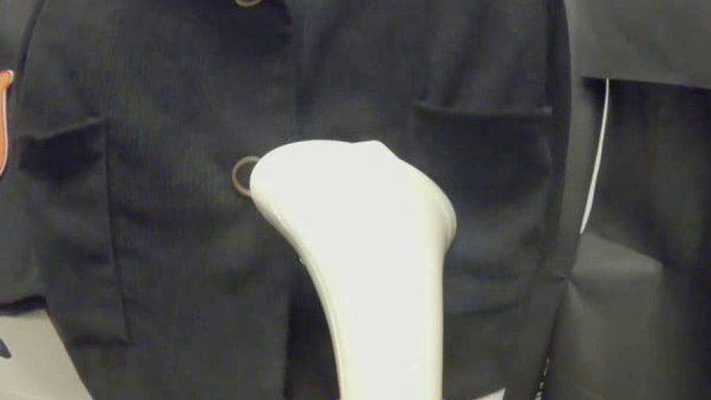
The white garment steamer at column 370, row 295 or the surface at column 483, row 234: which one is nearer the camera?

Should be the white garment steamer at column 370, row 295.

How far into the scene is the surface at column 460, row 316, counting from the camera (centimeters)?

22.6 cm or so.

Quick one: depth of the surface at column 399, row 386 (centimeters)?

It's roughly 10.2 cm from the lens.

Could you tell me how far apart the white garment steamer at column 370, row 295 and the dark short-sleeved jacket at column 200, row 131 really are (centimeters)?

It comes to 14.5 cm.

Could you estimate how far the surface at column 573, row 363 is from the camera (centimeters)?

Depth: 71.5 cm.

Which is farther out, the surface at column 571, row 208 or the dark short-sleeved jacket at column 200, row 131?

It's the surface at column 571, row 208.

